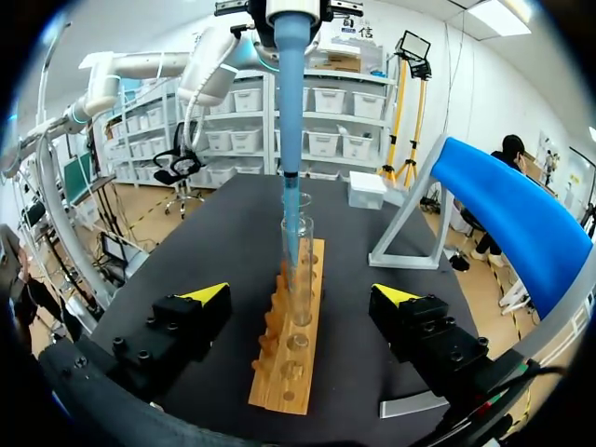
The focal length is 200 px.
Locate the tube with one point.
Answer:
[301,270]

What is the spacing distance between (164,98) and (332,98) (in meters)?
1.977

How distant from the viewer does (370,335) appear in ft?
0.790

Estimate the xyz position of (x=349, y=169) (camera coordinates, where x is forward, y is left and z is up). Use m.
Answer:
(2.103, -0.530, 0.526)

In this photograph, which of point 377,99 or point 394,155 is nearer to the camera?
point 377,99

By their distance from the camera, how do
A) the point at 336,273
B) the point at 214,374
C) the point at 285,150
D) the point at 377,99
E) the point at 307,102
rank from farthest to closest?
the point at 307,102
the point at 377,99
the point at 336,273
the point at 214,374
the point at 285,150

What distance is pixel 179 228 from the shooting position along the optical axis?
44.2cm

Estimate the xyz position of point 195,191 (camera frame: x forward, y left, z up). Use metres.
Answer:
(2.291, 1.398, 0.338)

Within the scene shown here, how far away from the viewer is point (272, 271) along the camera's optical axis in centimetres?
35.0

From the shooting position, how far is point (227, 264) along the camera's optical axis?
357 mm

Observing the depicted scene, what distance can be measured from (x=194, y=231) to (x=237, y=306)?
251 mm

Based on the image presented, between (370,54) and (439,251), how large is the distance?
2.296 meters

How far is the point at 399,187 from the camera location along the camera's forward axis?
24.52 inches

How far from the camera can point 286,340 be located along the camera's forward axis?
165 millimetres

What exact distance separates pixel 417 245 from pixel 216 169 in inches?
84.41

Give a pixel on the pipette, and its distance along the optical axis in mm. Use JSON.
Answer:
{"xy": [289, 102], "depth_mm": 76}

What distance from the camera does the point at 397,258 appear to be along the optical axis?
0.364m

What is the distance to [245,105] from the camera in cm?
165.7

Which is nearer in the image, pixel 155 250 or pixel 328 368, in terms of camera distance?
pixel 328 368
